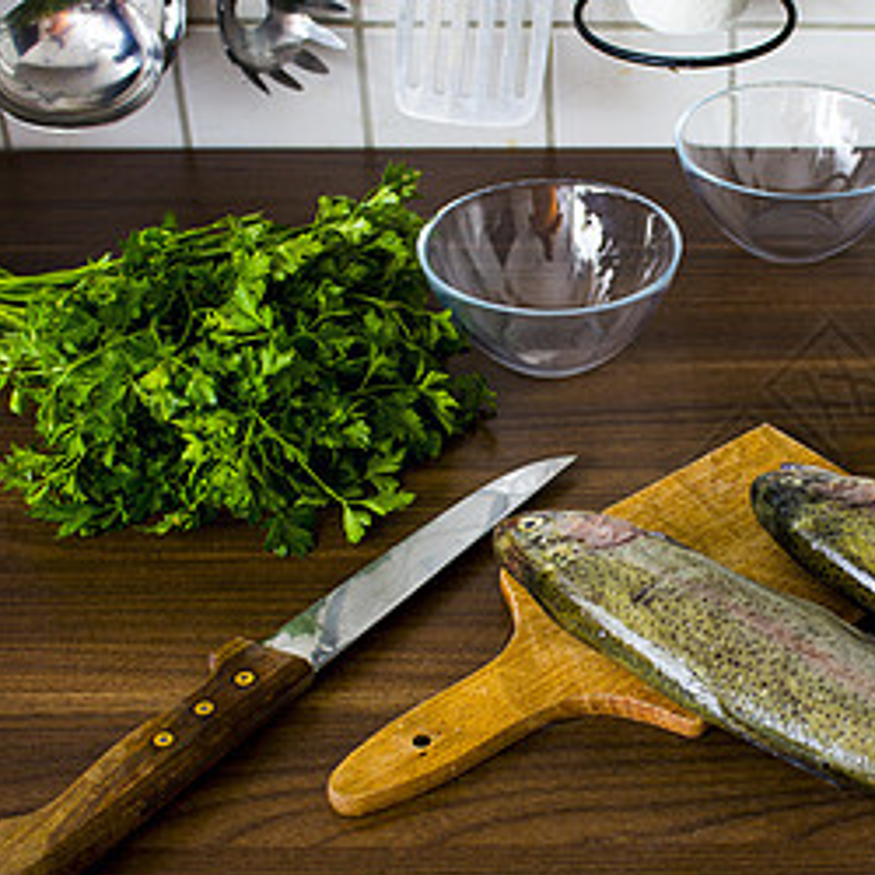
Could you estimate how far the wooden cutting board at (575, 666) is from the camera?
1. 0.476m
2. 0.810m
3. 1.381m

2

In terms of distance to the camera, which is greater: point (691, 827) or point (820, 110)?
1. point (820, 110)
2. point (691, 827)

1

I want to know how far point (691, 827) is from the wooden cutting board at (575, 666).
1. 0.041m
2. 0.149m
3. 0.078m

3

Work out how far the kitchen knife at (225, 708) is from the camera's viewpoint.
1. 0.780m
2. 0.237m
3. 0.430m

1

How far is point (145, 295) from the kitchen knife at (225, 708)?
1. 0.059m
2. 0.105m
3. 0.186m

3

